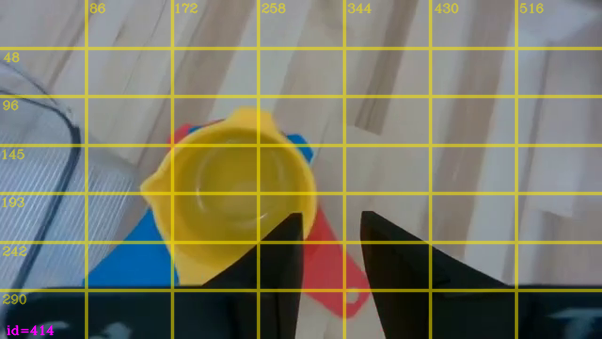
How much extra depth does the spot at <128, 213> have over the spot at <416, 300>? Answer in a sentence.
The spot at <128, 213> is 14.8 centimetres farther back.
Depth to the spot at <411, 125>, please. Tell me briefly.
24.7 centimetres, roughly.
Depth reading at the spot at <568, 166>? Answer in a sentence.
Its depth is about 25.6 centimetres.
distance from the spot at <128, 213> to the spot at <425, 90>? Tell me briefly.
About 24.8 centimetres, straight-line.
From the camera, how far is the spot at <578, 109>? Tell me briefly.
26.6 centimetres, roughly.
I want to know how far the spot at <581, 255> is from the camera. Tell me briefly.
Roughly 24.4 centimetres from the viewpoint.
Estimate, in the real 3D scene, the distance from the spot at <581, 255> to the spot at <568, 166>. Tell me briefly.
approx 7.3 centimetres
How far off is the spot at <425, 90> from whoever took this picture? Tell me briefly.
25.3 centimetres.
